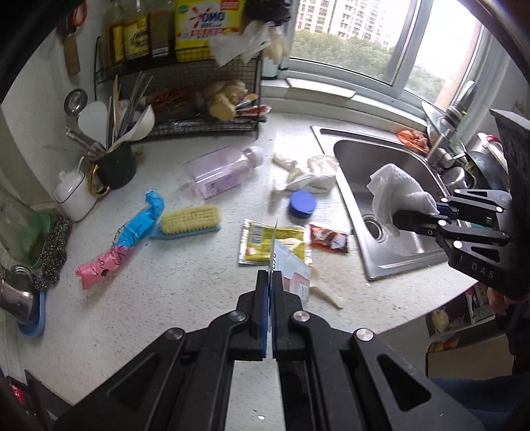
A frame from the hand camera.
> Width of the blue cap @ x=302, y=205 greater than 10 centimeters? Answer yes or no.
no
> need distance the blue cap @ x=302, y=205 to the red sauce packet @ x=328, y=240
6.9 centimeters
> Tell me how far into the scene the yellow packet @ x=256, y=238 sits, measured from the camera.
30.0 centimeters
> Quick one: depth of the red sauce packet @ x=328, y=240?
31.5 centimeters
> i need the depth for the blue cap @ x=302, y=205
32.3 centimeters
